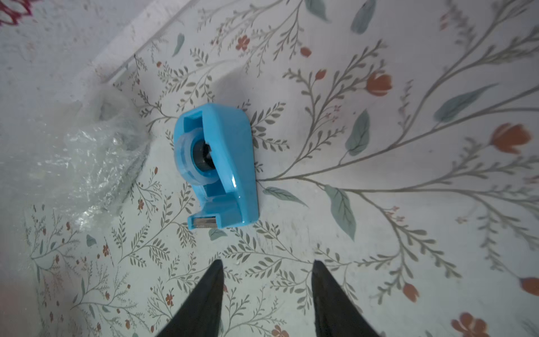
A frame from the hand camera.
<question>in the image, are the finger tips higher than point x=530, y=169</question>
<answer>No.</answer>
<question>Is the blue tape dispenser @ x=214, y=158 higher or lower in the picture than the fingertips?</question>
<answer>In the picture, the blue tape dispenser @ x=214, y=158 appears higher than the fingertips.</answer>
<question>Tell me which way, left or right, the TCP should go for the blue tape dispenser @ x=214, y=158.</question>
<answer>From what I can see, left.</answer>
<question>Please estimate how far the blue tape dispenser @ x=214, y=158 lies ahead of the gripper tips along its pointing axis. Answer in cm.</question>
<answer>That'd be 6.9 centimeters.</answer>
